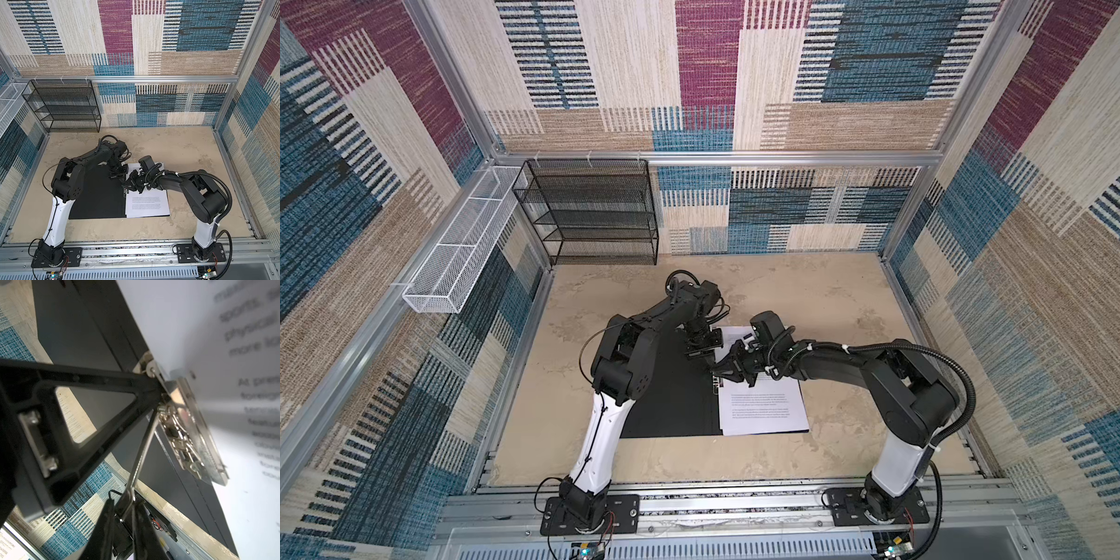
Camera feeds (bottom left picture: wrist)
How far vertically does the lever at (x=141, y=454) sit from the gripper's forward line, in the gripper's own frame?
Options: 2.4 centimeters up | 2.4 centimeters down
2.4 centimeters up
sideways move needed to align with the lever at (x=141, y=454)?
1.3 centimeters to the right.
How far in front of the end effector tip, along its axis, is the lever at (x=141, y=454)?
1.8 centimeters.
